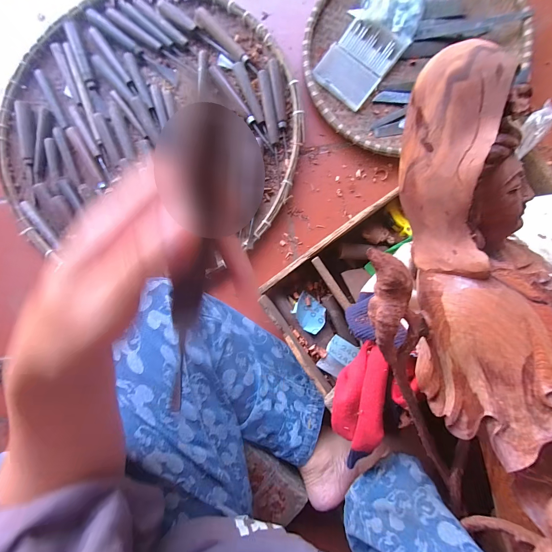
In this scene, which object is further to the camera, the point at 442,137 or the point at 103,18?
the point at 103,18

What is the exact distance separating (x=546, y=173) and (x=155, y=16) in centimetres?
63.2

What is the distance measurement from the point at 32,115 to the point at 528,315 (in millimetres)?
739

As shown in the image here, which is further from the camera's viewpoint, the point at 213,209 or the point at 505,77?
the point at 505,77

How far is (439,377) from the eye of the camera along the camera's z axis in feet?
0.756

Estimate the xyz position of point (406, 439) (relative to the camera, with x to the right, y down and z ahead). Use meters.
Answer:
(0.193, 0.242, 0.409)

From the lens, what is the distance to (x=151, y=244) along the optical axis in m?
0.117

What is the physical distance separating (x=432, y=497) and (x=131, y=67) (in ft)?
2.445

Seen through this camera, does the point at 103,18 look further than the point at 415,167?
Yes

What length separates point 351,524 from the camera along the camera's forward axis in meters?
0.355

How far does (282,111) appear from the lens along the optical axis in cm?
45.6

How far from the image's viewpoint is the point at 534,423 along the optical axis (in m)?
0.171

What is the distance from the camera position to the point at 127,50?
475 millimetres

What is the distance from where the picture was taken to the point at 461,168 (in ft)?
0.554

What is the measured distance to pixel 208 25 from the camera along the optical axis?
1.520ft

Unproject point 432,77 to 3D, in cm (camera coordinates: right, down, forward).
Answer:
(9.6, -12.1, 16.8)

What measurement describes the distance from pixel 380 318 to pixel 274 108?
40.2 centimetres

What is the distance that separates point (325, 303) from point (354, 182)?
0.213 metres

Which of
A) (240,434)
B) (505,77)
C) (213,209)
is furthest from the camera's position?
(240,434)

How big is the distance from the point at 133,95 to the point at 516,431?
647 millimetres

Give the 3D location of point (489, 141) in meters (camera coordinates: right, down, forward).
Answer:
(0.123, -0.077, 0.158)

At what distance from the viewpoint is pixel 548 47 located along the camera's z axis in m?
0.435

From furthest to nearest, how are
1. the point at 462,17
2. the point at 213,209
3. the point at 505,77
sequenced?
the point at 462,17
the point at 505,77
the point at 213,209
